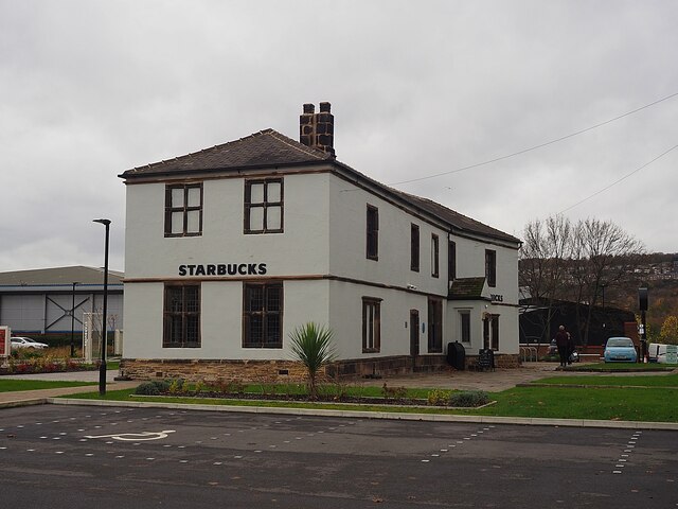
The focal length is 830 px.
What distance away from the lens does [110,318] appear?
222 ft

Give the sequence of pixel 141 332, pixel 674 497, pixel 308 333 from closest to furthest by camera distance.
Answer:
pixel 674 497, pixel 308 333, pixel 141 332

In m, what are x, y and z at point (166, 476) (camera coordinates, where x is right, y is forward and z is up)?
(-2.32, 11.20, -2.99)

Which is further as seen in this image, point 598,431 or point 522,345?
point 522,345

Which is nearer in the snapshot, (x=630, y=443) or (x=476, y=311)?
(x=630, y=443)

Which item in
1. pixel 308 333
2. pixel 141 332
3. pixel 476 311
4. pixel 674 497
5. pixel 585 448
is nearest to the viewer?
pixel 674 497

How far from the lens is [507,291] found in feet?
156

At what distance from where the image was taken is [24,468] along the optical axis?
11.9m

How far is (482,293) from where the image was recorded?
41656 millimetres

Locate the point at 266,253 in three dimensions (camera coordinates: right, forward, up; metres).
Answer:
(-2.52, 28.88, 0.02)

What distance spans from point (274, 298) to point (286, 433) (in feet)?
42.8

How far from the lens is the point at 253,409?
20094 mm

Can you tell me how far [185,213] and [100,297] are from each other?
168ft

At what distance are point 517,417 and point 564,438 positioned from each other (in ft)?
8.65

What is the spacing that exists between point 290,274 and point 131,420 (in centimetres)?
1112

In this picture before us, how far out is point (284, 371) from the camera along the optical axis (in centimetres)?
2814

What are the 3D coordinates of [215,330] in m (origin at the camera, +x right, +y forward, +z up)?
(-4.34, 29.23, -2.67)

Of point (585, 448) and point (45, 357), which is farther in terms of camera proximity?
point (45, 357)

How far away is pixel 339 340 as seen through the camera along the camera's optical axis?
29.0 m

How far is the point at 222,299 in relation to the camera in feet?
96.1

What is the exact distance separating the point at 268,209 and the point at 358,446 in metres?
16.1

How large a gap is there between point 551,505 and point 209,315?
21165 millimetres

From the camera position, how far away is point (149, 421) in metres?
18.0
